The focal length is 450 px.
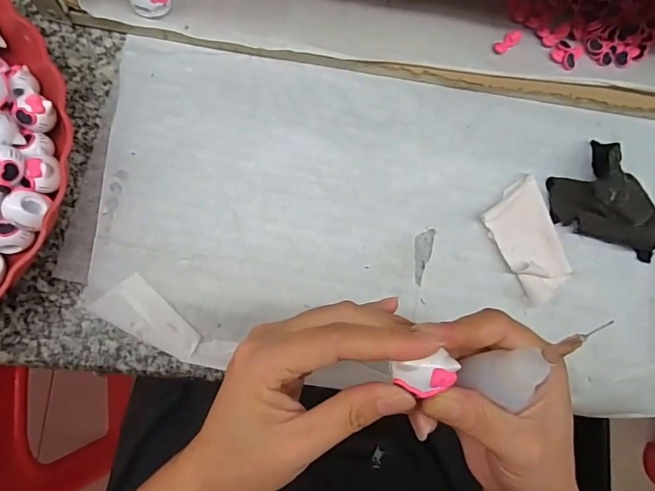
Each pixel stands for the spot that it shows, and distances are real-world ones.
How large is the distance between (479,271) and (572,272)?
2.70 inches

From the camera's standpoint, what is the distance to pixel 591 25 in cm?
33.7

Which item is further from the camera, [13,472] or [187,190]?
[13,472]

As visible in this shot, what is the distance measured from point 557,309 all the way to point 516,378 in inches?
6.67

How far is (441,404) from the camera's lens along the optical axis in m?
0.183

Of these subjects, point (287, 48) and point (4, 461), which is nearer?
point (287, 48)

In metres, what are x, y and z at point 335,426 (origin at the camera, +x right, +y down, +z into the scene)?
(0.003, 0.074, 0.184)

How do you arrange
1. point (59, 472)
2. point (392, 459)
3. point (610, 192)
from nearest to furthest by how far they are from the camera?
1. point (610, 192)
2. point (392, 459)
3. point (59, 472)

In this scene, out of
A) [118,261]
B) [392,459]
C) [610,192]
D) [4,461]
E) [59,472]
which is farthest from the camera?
[59,472]

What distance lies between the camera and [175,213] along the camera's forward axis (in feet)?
0.967

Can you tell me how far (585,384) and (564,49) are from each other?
245mm

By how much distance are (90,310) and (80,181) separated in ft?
0.280

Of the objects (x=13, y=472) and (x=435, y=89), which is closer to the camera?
(x=435, y=89)

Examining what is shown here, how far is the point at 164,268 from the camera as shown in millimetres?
288

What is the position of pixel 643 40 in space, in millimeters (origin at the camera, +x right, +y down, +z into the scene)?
(241, -157, 345)

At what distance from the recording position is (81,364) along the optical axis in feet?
0.907

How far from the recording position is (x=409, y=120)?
0.327 meters

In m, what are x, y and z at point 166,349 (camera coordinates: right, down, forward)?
(-0.101, 0.065, 0.279)

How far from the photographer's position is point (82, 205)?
0.291 m

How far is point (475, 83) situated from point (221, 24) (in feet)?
0.606

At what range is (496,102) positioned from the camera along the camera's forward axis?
338 millimetres

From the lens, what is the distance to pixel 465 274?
12.52 inches

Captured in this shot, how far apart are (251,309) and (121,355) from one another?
0.086 metres
